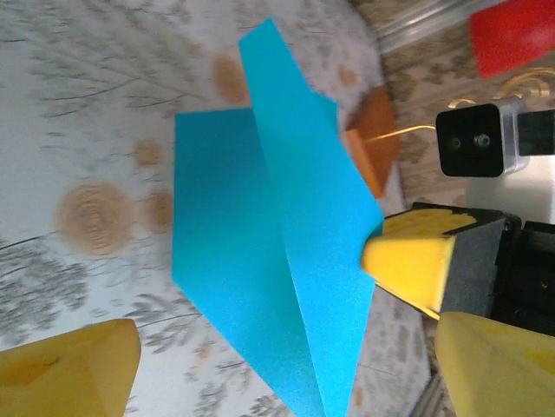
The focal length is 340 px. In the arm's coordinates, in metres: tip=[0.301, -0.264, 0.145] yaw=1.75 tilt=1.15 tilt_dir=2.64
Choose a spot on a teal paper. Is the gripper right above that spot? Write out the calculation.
Teal paper: at (297, 288)
Spot straight below the gripper: (72, 331)
Offset right in the image ≈ 0.046 m
Offset up in the image ≈ 0.018 m
Image right, in the arm's axes = (cos(yaw), sin(yaw)) = (cos(1.75), sin(1.75)) = (-0.178, 0.984)
Image up, in the arm's axes = (-sin(yaw), cos(yaw)) = (-0.984, -0.178)
Move = offset right × image right + offset up × image up = 0.046 × (-0.178, 0.984) + 0.018 × (-0.984, -0.178) = (-0.026, 0.042) m
Goal = tip + move = (0.301, -0.264) + (-0.026, 0.042) = (0.275, -0.222) m
Length of the move = √((-0.026)² + 0.042²) = 0.049 m
Lined up (within 0.02 m)? 0.049 ≥ 0.02, so no
